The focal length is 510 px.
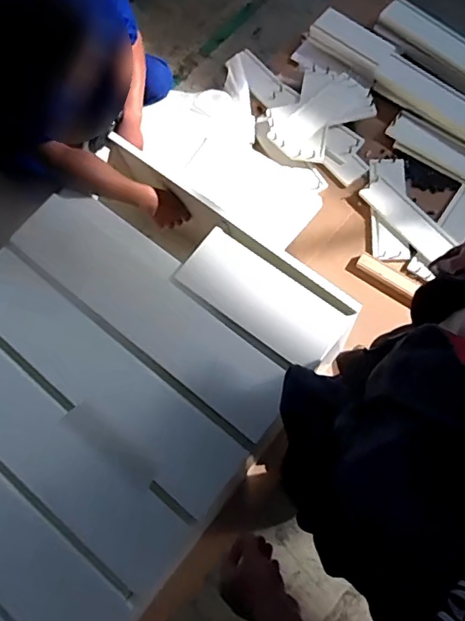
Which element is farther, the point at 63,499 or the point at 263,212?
the point at 263,212

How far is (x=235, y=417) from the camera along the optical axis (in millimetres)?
1064

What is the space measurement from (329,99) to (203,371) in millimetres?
1062

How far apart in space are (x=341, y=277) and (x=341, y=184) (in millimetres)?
331

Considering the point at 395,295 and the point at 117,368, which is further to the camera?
the point at 395,295

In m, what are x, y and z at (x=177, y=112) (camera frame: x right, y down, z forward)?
(-0.173, -0.630, 1.618)

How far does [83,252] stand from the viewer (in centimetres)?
109.7

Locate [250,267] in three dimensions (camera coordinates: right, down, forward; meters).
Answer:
(0.042, -0.099, 1.146)

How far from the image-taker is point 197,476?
4.044ft

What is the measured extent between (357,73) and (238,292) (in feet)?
3.315

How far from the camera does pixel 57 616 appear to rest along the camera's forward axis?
3.612 ft

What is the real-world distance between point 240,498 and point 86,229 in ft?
2.666

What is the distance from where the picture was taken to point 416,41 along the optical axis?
1.673m

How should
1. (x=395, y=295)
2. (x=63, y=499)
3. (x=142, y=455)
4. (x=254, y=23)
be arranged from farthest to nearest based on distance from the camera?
(x=254, y=23)
(x=395, y=295)
(x=142, y=455)
(x=63, y=499)

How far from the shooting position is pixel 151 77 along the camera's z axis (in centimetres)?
144.9

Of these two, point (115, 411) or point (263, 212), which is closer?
point (115, 411)

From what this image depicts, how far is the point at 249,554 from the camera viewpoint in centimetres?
65.9

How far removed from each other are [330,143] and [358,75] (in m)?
0.261

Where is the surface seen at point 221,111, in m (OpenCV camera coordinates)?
(-0.035, -0.648, 1.645)

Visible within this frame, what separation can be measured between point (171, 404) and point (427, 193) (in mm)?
1028

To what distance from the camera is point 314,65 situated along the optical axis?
1.698 meters

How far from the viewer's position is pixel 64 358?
1238 millimetres

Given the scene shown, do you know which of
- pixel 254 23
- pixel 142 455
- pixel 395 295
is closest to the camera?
pixel 142 455
